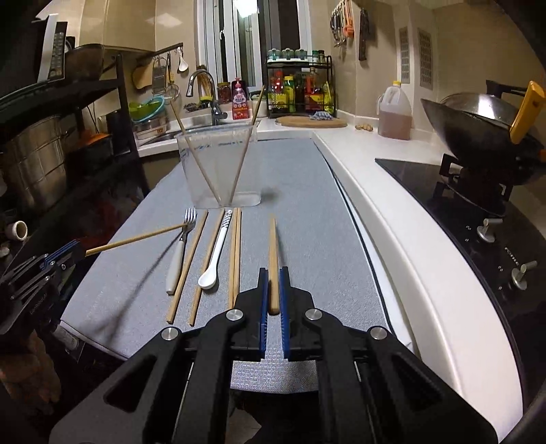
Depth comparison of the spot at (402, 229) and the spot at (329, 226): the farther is the spot at (329, 226).
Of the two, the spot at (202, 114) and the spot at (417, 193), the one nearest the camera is the spot at (417, 193).
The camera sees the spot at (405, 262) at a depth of 7.5 in.
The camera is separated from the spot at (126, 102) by 25.7 in.
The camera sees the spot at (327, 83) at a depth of 37.9 in.
